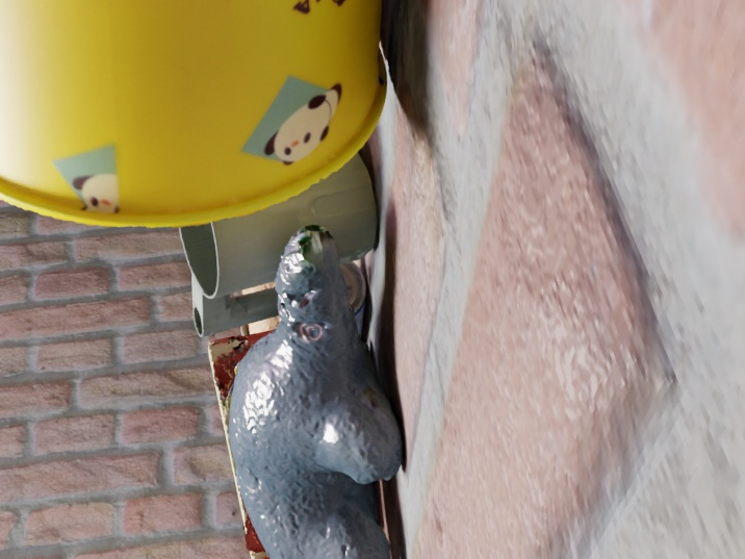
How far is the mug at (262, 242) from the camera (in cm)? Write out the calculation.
Opposite edges: (191, 288), (377, 210)
True span ≈ 12.6 cm
Span in pixels = √((377 − 191)² + (288 − 210)²) = 202 px
Focal length ≈ 950 px
Distance = focal length × true span / span in pixels = 950 × 12.6 / 202 = 59.3 cm
